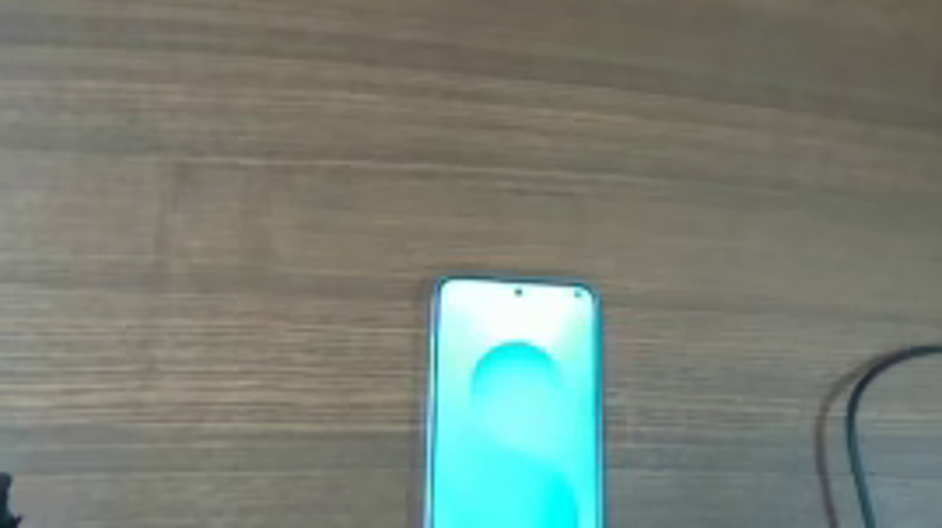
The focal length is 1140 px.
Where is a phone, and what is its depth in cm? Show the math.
Location: (516, 393)
Edges: (428, 468), (600, 468)
Span in the image = 600 − 428 = 172 px
Actual span ≈ 7.0 cm
Depth = focal length × actual span / span in the image = 1140 × 7.0 / 172 = 46.4 cm
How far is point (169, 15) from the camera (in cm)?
46.7
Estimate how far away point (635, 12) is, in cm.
54.4
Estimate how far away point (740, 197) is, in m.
0.53
